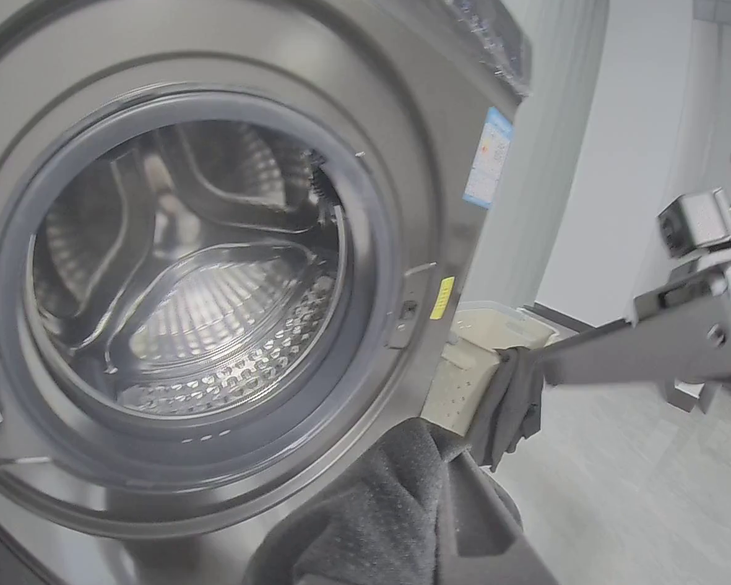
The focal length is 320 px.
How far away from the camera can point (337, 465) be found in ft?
1.25

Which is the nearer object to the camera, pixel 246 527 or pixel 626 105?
pixel 246 527

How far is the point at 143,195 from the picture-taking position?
384 millimetres

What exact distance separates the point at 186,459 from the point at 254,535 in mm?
140

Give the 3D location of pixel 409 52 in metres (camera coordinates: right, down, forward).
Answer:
(0.030, -0.196, 0.219)

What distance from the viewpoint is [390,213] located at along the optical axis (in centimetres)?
29.3

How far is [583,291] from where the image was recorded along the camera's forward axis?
2033mm

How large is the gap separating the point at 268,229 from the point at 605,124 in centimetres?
258.9

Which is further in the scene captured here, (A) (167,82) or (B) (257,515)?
(B) (257,515)

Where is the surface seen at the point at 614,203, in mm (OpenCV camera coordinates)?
(1780, -620, 1828)

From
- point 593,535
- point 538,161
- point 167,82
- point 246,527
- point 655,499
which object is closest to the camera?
point 167,82

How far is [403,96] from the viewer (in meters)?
0.24

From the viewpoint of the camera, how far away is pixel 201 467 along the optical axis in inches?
10.63

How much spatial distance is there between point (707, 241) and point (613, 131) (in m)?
2.61

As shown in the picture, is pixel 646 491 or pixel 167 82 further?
pixel 646 491

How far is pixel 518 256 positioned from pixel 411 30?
6.070ft

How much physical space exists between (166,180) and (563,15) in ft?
6.94

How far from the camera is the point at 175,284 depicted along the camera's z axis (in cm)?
46.9

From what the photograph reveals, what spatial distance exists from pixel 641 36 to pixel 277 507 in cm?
337.3

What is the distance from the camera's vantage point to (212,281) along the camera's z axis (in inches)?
20.14

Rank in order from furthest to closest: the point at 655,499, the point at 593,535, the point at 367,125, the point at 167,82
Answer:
the point at 655,499 > the point at 593,535 > the point at 367,125 > the point at 167,82

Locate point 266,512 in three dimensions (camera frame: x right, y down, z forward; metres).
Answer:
(-0.118, 0.249, 0.327)

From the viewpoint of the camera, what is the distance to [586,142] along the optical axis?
1.92m
